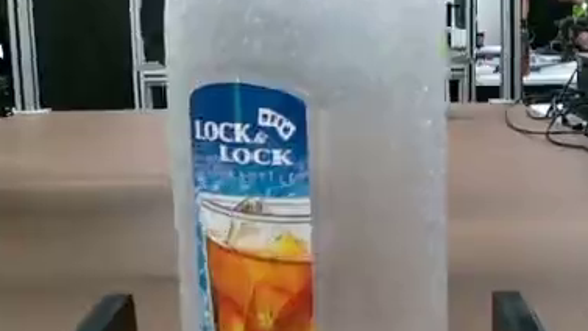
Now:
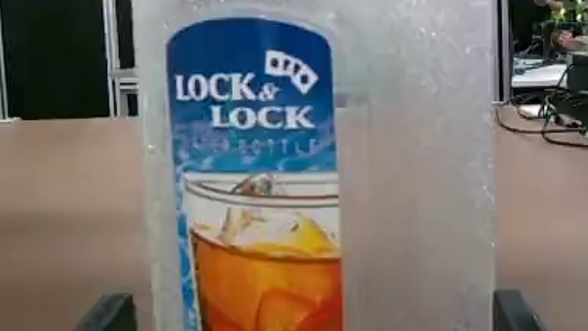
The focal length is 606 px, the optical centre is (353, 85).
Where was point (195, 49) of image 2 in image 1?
[209, 103]
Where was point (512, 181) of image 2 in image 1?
[511, 182]
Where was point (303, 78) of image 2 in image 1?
[285, 129]
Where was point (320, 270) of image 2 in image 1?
[296, 270]
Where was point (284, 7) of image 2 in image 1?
[273, 77]
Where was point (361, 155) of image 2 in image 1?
[328, 185]
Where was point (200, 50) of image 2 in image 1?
[212, 104]
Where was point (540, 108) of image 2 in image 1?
[549, 108]
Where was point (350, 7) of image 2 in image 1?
[321, 78]
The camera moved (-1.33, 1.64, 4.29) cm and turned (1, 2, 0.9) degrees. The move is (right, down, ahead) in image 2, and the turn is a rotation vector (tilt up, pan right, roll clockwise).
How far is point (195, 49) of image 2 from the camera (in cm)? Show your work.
In image 1: (209, 103)
Lens distortion: small
Corrected for the turn = (209, 103) rotated by (-1, -2, -0.9) degrees = (187, 116)
Parallax in y = 116 - 49 = 67 px
Pixels from centre = 116 - 85 = 31 px
Depth = (focal length * move down - pixels from centre * move ahead) / parallax = (606 * 1.64 - 31 * 4.29) / 67 = (993.84 - 132.99) / 67 = 860.85 / 67 = 12.8 cm
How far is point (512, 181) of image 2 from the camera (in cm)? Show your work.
In image 1: (511, 182)
Lens distortion: small
Corrected for the turn = (511, 182) rotated by (-1, -2, -0.9) degrees = (491, 190)
Parallax in x = 491 - 512 = -21 px
Pixels from centre = 491 - 353 = 138 px
Depth = (focal length * move right - pixels from centre * move ahead) / parallax = (606 * (-1.33) - 138 * 4.29) / (-21) = (-805.98 - 592.02) / (-21) = -1398 / (-21) = 66.6 cm
